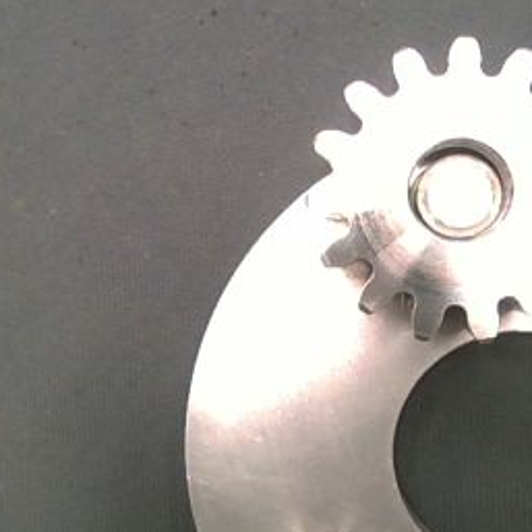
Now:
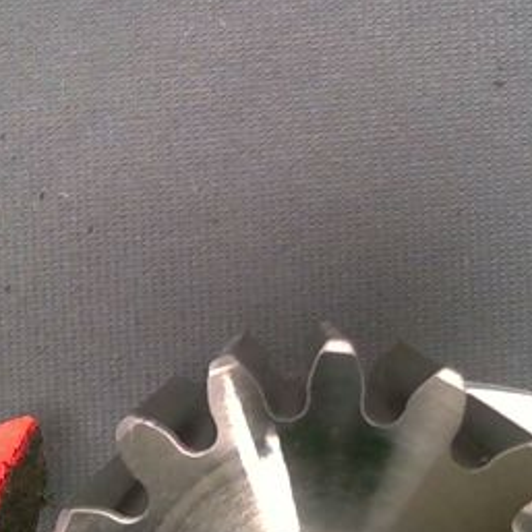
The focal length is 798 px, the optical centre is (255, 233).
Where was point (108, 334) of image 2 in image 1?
[309, 99]
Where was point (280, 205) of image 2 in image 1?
[418, 11]
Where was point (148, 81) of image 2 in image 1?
out of view
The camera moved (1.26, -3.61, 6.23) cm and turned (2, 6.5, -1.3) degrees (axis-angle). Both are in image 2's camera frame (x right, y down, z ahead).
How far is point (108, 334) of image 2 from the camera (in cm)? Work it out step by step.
Match in image 1: (309, 99)
Lens distortion: small
Corrected for the turn = (309, 99) rotated by (-2, -6.5, 1.3) degrees = (221, 128)
Shift in y = 128 - 334 = -206 px
Pixels from centre = 128 - 233 = -105 px
Depth = (focal length * move down - pixels from centre * move ahead) / shift = (798 * (-3.61) - (-105) * 6.23) / (-206) = (-2880.78 - (-654.15)) / (-206) = -2226.63 / (-206) = 10.8 cm
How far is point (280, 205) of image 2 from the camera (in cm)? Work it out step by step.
Match in image 1: (418, 11)
Lens distortion: small
Corrected for the turn = (418, 11) rotated by (-2, -6.5, 1.3) degrees = (329, 47)
Shift in y = 47 - 205 = -158 px
Pixels from centre = 47 - 233 = -186 px
Depth = (focal length * move down - pixels from centre * move ahead) / shift = (798 * (-3.61) - (-186) * 6.23) / (-158) = (-2880.78 - (-1158.78)) / (-158) = -1722 / (-158) = 10.9 cm
